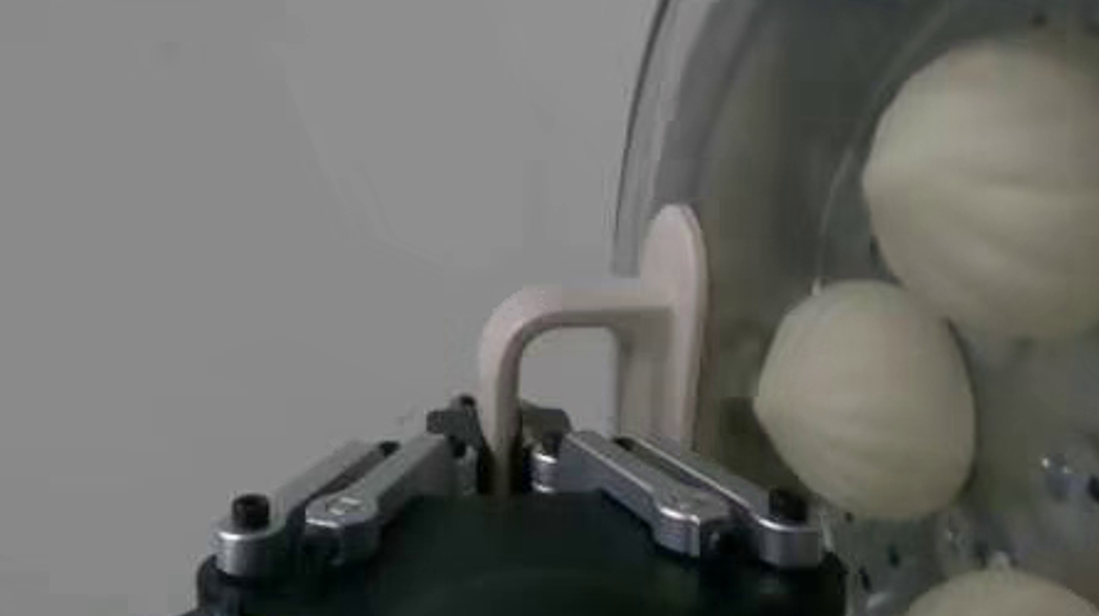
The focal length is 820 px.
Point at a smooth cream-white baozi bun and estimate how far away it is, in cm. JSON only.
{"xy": [863, 390], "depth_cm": 25.5}
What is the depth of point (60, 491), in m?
0.51
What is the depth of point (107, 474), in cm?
50.6
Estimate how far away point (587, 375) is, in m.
0.52
